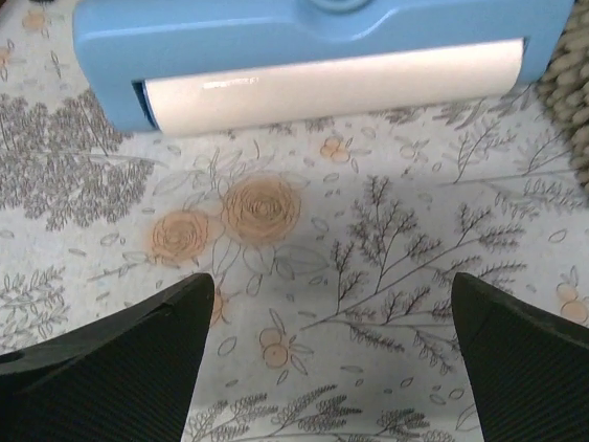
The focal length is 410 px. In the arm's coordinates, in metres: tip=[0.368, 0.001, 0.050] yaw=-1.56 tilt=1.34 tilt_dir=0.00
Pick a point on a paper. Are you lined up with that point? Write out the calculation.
Paper: pixel (200, 104)
Spot straight below the gripper: (330, 308)
Error right in the picture ≈ -0.062 m
Error up in the picture ≈ 0.086 m
Picture right, in the arm's axes = (cos(yaw), sin(yaw)) = (cos(-1.56), sin(-1.56)) = (0.011, -1.000)
Picture up, in the arm's axes = (-sin(yaw), cos(yaw)) = (1.000, 0.011)
Move = error right × picture right + error up × picture up = -0.062 × (0.011, -1.000) + 0.086 × (1.000, 0.011) = (0.085, 0.063) m
Goal = tip + move = (0.368, 0.001) + (0.085, 0.063) = (0.453, 0.064) m
Length of the move = √(0.085² + 0.063²) = 0.106 m
Lined up (within 0.02 m)? 0.106 ≥ 0.02, so no
